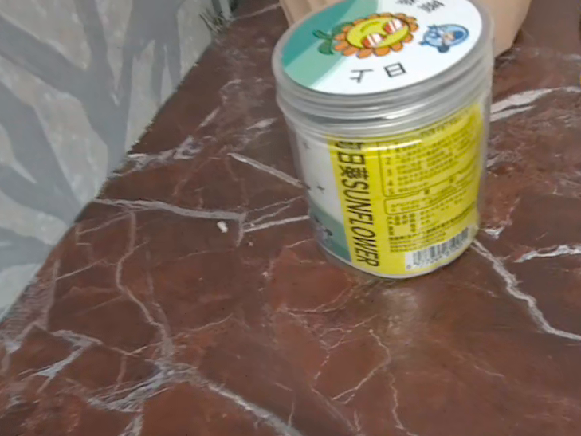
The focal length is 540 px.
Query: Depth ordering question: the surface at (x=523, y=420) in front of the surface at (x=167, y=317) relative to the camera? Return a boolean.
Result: true
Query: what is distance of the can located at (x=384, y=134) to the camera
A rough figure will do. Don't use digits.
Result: nineteen centimetres
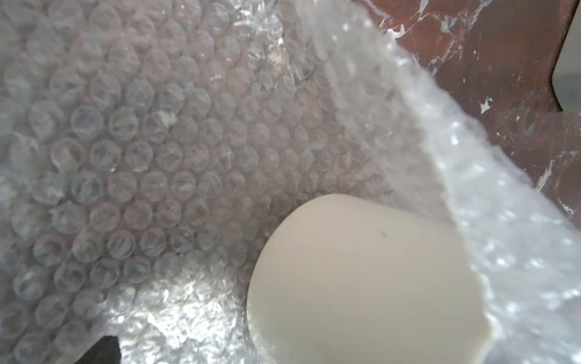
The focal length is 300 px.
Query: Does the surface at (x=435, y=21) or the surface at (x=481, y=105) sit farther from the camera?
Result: the surface at (x=481, y=105)
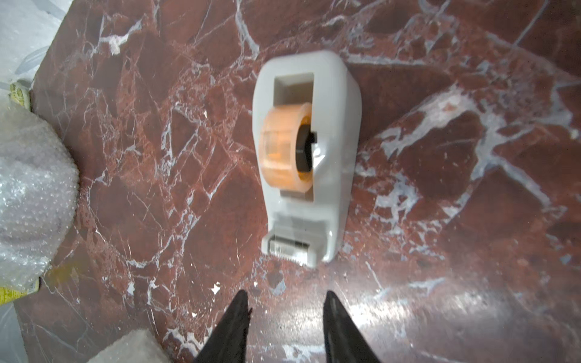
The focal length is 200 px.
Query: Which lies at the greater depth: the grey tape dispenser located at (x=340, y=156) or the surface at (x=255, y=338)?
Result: the surface at (x=255, y=338)
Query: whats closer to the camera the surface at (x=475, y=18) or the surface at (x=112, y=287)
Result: the surface at (x=475, y=18)
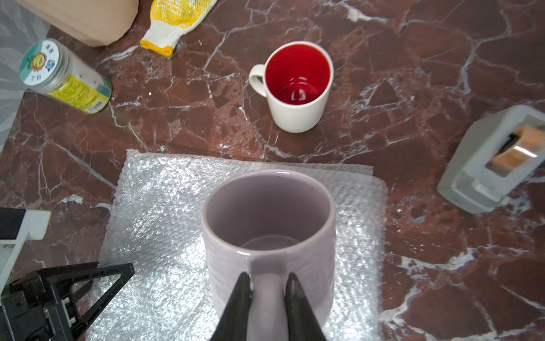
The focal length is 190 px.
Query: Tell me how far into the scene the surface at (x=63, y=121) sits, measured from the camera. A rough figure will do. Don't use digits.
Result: thirty-eight centimetres
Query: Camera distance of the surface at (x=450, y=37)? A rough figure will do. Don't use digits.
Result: twenty-nine centimetres
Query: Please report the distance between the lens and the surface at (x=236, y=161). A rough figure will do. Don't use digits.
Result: thirty-one centimetres
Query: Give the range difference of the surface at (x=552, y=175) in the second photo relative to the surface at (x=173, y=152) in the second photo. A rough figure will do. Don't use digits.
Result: twenty-two centimetres
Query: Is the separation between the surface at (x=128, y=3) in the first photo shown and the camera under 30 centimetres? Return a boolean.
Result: false
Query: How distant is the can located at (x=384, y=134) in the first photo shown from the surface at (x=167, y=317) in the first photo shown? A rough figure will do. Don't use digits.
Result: thirteen centimetres
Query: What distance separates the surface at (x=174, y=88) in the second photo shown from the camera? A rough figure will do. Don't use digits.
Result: ten centimetres
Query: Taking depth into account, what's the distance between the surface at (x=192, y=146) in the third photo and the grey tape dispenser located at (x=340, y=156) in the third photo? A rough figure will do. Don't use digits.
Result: sixteen centimetres
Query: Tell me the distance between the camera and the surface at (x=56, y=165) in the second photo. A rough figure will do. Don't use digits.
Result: eight centimetres
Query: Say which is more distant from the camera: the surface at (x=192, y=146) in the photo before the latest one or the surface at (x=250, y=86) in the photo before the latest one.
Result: the surface at (x=192, y=146) in the photo before the latest one
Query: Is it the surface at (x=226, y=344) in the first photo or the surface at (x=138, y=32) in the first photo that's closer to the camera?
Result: the surface at (x=226, y=344) in the first photo
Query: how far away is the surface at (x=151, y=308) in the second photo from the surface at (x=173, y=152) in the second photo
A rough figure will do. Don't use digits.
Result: six centimetres
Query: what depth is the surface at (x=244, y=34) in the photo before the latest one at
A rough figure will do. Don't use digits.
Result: seventeen centimetres
